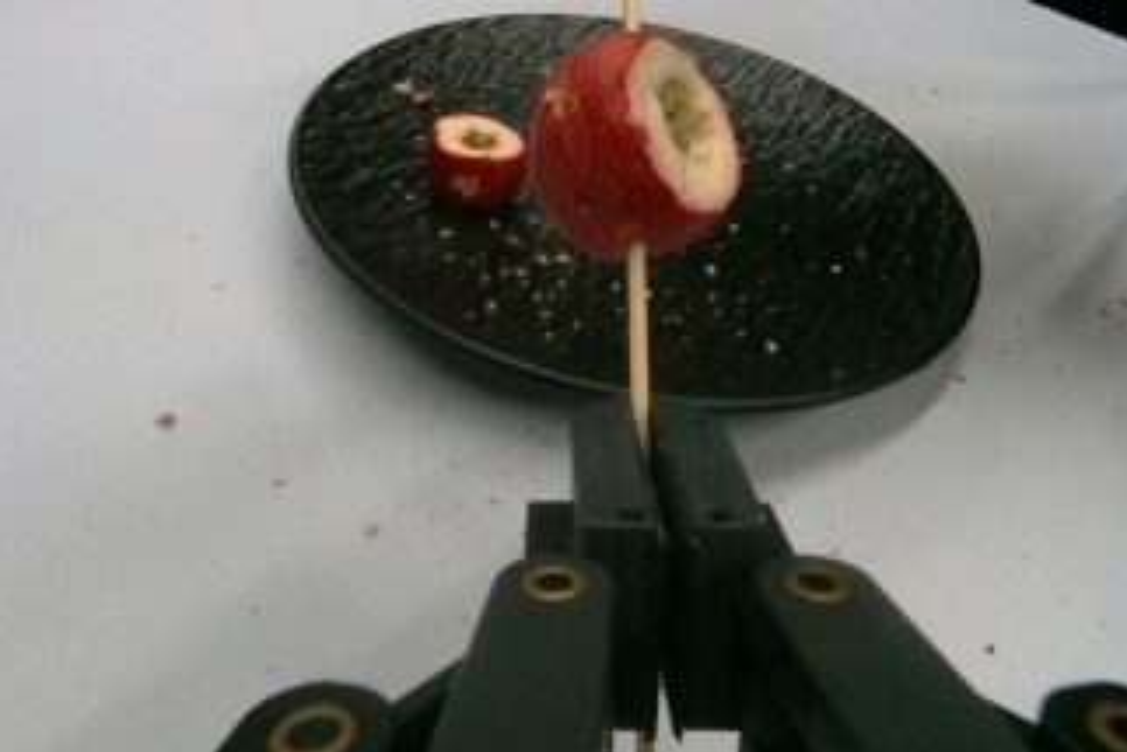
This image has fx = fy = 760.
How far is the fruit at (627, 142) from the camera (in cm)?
8.4
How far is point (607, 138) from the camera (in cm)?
8.2
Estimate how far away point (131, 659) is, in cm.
13.7
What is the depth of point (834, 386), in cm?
17.7
